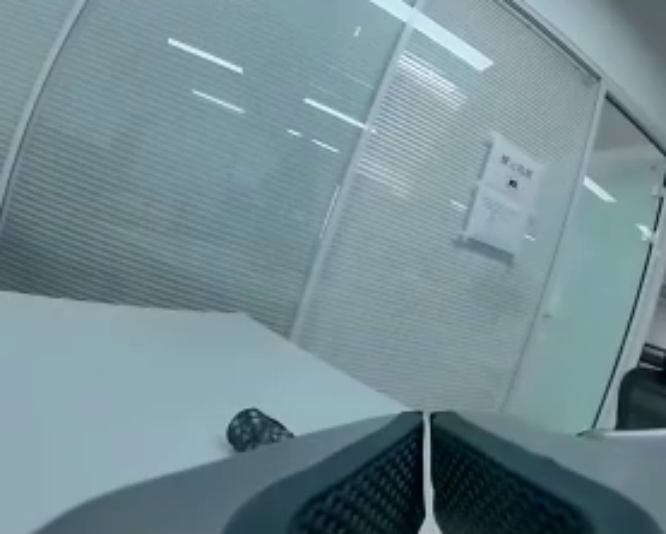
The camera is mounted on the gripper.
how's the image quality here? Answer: Soft, a bit blurry, with a cool tint
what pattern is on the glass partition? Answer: Fine horizontal stripes
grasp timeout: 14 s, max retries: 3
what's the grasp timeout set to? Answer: The grasp timeout is set to 14 s.
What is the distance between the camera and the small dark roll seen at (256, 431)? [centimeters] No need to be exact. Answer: The small dark roll seen at (256, 431) sits about 48 cm away.
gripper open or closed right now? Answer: It looks closed, with the two fingers nearly touching.
